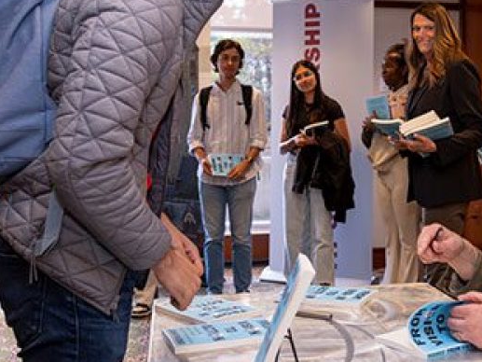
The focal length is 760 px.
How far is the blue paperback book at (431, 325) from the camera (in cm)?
132.3
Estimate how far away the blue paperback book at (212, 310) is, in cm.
156.2
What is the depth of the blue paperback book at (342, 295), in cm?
162.3
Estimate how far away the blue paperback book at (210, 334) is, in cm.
132.0
